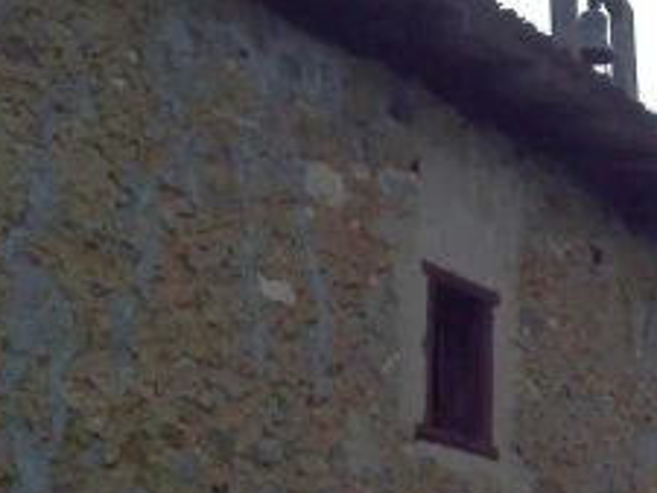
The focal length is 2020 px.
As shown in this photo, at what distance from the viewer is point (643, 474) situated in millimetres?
9882

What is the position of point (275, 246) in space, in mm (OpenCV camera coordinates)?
(-200, 1, 7897)

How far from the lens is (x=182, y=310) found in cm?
742

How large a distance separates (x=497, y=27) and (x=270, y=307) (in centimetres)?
158

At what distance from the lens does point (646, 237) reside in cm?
1032

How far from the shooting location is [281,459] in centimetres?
771

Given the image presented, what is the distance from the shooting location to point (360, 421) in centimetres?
813

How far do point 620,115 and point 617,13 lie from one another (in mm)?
3283

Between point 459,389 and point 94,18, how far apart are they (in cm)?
260

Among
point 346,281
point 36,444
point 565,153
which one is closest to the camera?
point 36,444

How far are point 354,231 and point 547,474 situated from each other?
5.48 feet

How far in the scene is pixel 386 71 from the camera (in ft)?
28.5

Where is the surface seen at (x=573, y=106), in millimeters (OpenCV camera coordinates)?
(1113, -640, 9159)

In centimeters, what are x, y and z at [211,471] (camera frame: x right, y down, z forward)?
(-42, 82, 740)

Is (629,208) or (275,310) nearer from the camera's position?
(275,310)

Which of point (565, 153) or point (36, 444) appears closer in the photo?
point (36, 444)

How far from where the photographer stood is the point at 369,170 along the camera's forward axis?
8.48 metres

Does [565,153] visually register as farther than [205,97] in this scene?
Yes

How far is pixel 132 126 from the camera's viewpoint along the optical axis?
7380 millimetres

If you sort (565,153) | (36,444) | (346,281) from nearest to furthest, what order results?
(36,444)
(346,281)
(565,153)

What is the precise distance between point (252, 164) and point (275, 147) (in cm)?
18

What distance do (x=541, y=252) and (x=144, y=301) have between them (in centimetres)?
275

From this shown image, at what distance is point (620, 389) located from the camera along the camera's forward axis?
32.3ft
